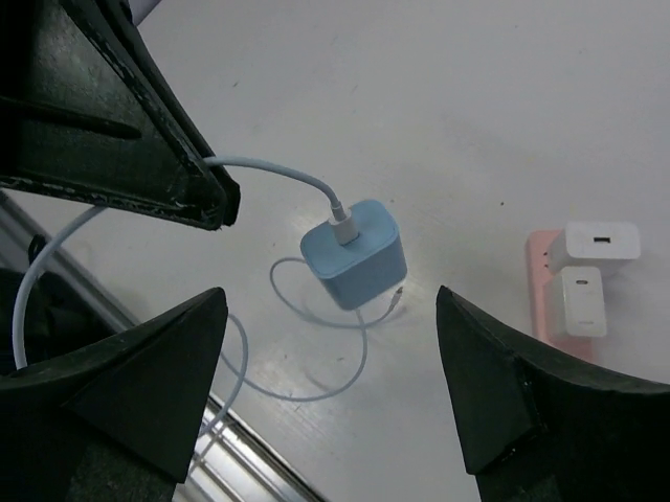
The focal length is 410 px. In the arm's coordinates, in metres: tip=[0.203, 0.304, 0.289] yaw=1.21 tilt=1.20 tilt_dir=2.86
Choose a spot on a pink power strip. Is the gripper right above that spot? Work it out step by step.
Pink power strip: pixel (578, 347)
Spot straight below the gripper: (401, 353)
Offset right in the picture: about 0.157 m
Offset up in the picture: about 0.001 m
Picture right, in the arm's axes = (cos(yaw), sin(yaw)) = (cos(1.21), sin(1.21)) = (0.353, 0.936)
Picture up, in the arm's axes = (-sin(yaw), cos(yaw)) = (-0.936, 0.353)
Move = offset right * picture right + offset up * picture up = 0.157 * (0.353, 0.936) + 0.001 * (-0.936, 0.353) = (0.054, 0.147) m
Target = tip + move = (0.203, 0.304) + (0.054, 0.147) = (0.257, 0.451) m
Distance to move = sqrt(0.054^2 + 0.147^2) = 0.157 m
Lined up (within 0.02 m)? 0.157 >= 0.02, so no
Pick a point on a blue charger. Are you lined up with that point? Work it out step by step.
Blue charger: pixel (357, 271)
Spot straight below the gripper: (401, 353)
Offset right in the picture: about 0.006 m, ignoring height (the point only appears left of the landing spot because of the viewpoint)
Offset up in the picture: about 0.018 m
Picture right, in the arm's axes = (cos(yaw), sin(yaw)) = (cos(1.21), sin(1.21)) = (0.353, 0.936)
Picture up, in the arm's axes = (-sin(yaw), cos(yaw)) = (-0.936, 0.353)
Move = offset right * picture right + offset up * picture up = 0.006 * (0.353, 0.936) + 0.018 * (-0.936, 0.353) = (-0.015, 0.012) m
Target = tip + move = (0.203, 0.304) + (-0.015, 0.012) = (0.188, 0.316) m
Distance to move = sqrt((-0.015)^2 + 0.012^2) = 0.019 m
Lined up (within 0.02 m)? 0.019 < 0.02, so yes
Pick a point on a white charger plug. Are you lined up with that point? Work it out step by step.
White charger plug: pixel (601, 245)
Spot straight below the gripper: (401, 353)
Offset right in the picture: about 0.171 m
Offset up in the picture: about 0.077 m
Picture right, in the arm's axes = (cos(yaw), sin(yaw)) = (cos(1.21), sin(1.21)) = (0.353, 0.936)
Picture up, in the arm's axes = (-sin(yaw), cos(yaw)) = (-0.936, 0.353)
Move = offset right * picture right + offset up * picture up = 0.171 * (0.353, 0.936) + 0.077 * (-0.936, 0.353) = (-0.012, 0.187) m
Target = tip + move = (0.203, 0.304) + (-0.012, 0.187) = (0.191, 0.491) m
Distance to move = sqrt((-0.012)^2 + 0.187^2) = 0.187 m
Lined up (within 0.02 m)? 0.187 >= 0.02, so no
